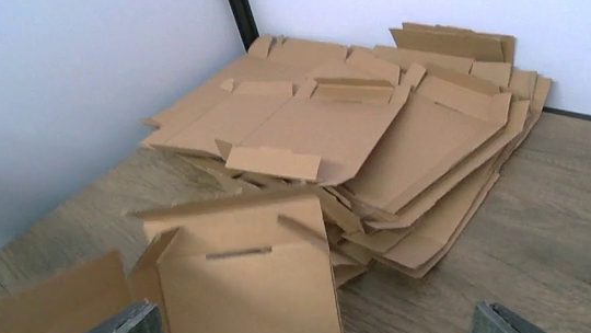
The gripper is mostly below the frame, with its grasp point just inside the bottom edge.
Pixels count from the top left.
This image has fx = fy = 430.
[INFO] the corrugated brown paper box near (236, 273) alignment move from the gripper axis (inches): left 2, down 5
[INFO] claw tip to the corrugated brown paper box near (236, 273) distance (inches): 9
